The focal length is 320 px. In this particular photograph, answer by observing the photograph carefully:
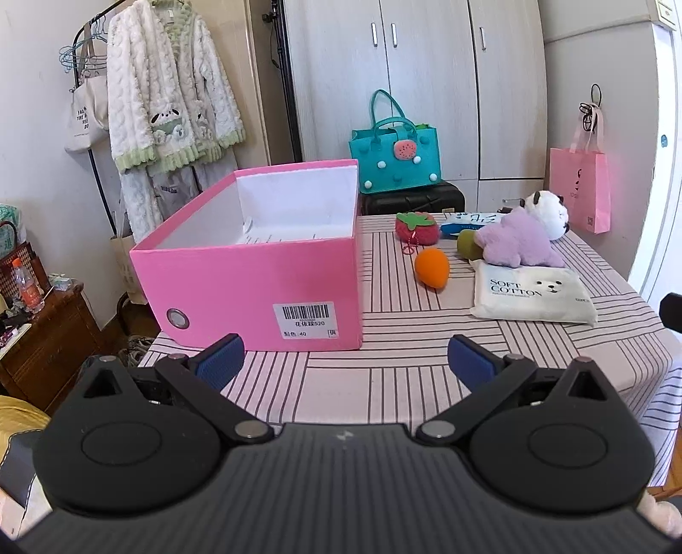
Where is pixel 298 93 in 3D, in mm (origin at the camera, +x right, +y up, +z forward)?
(-159, 603, 1010)

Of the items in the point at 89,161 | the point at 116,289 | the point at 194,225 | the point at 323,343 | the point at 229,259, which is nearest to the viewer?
the point at 229,259

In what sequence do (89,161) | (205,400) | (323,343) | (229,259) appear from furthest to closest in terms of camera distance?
(89,161), (323,343), (229,259), (205,400)

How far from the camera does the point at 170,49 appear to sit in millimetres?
722

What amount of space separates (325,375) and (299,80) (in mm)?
1058

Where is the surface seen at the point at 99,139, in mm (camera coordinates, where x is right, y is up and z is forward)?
(-944, 480, 895)

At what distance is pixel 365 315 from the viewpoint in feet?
1.007

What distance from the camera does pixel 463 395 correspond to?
0.209 meters

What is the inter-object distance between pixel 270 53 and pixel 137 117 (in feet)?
2.416

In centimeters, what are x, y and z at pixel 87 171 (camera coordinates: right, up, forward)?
(-112.8, 40.4, 101.9)

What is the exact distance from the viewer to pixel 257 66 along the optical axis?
1.057 m

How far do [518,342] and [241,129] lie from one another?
1.118 m

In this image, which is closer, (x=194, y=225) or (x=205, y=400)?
(x=205, y=400)

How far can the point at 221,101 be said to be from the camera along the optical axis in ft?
3.199

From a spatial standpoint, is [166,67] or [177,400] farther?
[166,67]

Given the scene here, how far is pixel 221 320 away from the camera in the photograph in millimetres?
255

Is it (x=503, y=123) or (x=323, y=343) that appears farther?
(x=503, y=123)

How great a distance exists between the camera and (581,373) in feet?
0.219

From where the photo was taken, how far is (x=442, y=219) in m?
0.492

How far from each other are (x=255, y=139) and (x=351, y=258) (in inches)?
45.19

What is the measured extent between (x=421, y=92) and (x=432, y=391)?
3.553 ft

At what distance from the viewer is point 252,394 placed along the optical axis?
228 mm

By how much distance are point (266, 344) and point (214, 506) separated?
0.237 metres
